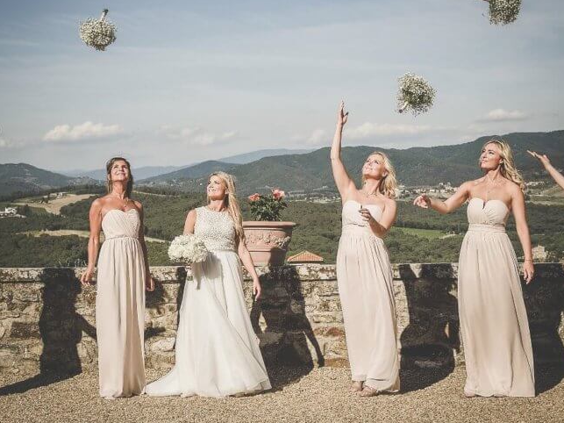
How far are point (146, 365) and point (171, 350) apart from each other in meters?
0.36

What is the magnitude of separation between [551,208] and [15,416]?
21.5 meters

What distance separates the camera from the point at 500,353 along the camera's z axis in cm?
607

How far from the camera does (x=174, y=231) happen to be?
1684 centimetres

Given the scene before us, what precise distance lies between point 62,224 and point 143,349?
14609 mm

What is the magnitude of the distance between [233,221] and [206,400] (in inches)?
70.4

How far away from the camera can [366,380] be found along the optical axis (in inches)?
245

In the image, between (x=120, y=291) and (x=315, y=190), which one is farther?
(x=315, y=190)

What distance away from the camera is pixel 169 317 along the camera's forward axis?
23.8 feet

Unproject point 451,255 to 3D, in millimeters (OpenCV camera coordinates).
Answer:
(5807, 1512, 21643)

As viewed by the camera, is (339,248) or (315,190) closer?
(339,248)

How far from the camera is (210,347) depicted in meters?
6.26

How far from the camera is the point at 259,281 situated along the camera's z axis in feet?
23.2

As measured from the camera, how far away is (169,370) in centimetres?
717

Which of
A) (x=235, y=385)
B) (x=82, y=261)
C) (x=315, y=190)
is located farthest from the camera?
(x=315, y=190)

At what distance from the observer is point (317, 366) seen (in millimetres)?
7344

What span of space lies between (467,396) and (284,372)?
6.72 ft

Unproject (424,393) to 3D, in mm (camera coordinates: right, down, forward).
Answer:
(1408, 1790, 6276)

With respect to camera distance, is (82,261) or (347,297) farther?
(82,261)

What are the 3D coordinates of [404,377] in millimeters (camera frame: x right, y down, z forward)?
(1336, 1805, 6921)

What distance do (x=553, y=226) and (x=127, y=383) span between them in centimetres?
1905

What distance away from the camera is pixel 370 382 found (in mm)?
6184

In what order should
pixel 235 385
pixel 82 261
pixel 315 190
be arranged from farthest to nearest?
pixel 315 190
pixel 82 261
pixel 235 385
